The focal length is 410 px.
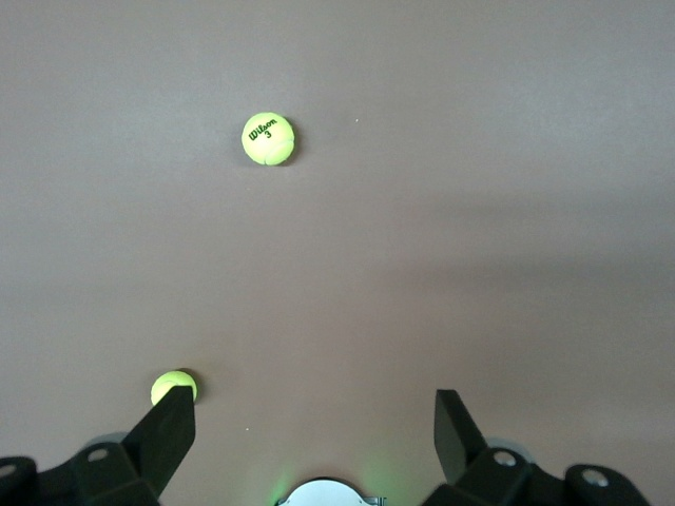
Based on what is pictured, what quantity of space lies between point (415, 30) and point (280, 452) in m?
0.690

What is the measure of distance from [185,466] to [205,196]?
1.560ft

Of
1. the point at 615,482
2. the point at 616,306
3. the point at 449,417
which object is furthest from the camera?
the point at 616,306

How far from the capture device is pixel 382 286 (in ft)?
2.054

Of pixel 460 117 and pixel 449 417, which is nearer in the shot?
pixel 449 417

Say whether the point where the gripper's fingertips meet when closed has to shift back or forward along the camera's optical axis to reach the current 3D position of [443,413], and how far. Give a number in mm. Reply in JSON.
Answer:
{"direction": "back", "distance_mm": 25}

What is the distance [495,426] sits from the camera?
26.66 inches

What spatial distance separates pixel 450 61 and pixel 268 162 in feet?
0.926

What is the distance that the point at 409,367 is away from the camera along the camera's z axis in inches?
25.84

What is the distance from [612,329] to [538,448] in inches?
9.25

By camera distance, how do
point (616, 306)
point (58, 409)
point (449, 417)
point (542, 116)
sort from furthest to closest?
point (58, 409), point (616, 306), point (542, 116), point (449, 417)

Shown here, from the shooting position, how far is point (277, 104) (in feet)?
1.865

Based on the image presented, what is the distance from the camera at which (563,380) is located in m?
0.655

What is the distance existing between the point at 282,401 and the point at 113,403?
287 millimetres

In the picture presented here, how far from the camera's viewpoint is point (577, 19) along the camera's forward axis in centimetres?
53.4

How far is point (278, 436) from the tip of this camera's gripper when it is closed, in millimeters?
589

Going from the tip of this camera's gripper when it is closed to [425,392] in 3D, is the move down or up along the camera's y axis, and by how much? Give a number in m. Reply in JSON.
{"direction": "down", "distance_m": 0.159}

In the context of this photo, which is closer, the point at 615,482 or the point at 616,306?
the point at 615,482

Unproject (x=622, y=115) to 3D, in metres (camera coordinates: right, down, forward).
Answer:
(0.391, -0.197, 0.562)

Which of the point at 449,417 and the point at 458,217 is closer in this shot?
the point at 449,417

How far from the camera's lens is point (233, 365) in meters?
0.663

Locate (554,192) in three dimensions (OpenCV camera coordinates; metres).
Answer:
(0.308, -0.094, 0.587)

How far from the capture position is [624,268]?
0.611 metres

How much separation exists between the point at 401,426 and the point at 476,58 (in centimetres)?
57.4

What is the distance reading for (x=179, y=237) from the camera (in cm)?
61.6

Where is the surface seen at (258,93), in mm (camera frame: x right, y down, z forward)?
(-114, -228, 565)

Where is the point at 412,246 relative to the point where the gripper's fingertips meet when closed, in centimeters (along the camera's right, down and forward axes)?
(11.8, -7.9, 44.6)
